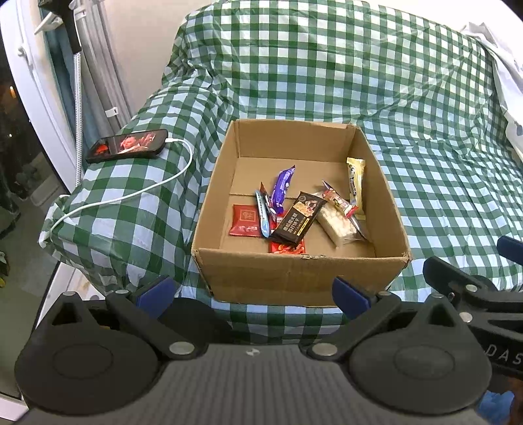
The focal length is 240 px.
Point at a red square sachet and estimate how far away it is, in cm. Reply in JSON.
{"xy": [244, 219], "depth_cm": 43.2}
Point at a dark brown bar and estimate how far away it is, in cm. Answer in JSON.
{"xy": [299, 217], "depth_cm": 39.9}
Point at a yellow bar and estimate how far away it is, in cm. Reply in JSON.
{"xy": [355, 180], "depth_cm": 42.7}
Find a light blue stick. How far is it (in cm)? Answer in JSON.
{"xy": [263, 216], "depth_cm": 42.7}
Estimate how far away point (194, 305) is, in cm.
36.2
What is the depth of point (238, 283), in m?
0.324
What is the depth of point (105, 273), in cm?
30.2
